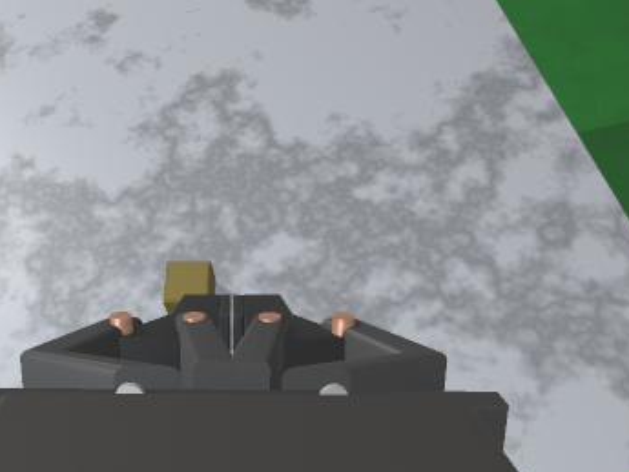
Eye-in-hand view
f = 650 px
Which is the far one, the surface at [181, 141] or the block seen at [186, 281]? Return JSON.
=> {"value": "surface at [181, 141]"}
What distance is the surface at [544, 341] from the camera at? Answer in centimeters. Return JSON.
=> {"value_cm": 40.4}
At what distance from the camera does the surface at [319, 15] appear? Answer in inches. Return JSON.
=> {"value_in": 21.7}
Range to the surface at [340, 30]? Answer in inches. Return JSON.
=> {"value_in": 21.4}
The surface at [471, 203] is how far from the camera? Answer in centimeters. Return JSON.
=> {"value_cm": 45.5}
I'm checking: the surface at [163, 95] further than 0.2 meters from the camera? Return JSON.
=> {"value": true}
